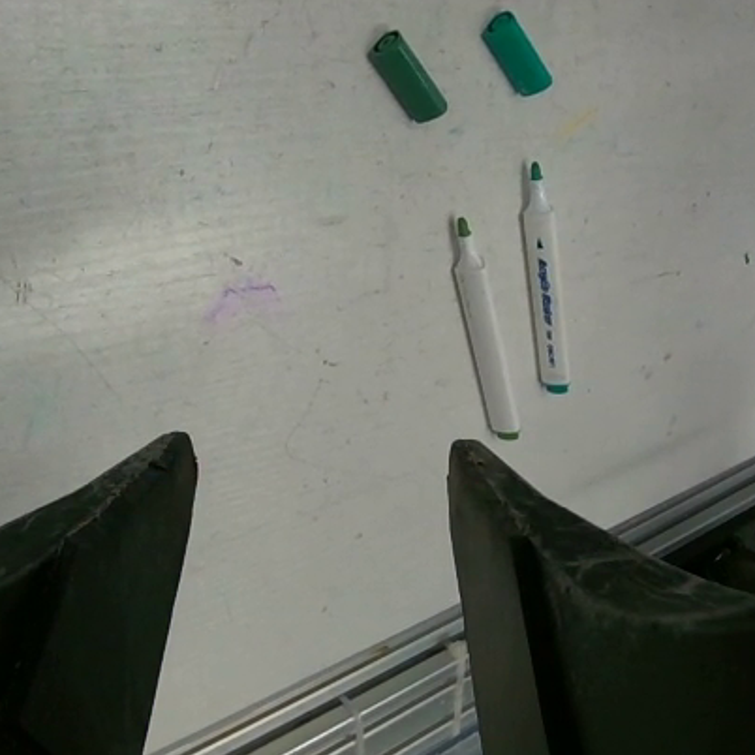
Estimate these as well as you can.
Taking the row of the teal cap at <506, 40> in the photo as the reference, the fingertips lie below it.
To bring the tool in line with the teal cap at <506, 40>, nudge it right.
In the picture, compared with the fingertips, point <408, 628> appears lower.
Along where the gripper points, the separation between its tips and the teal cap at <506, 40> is 6.8 inches.
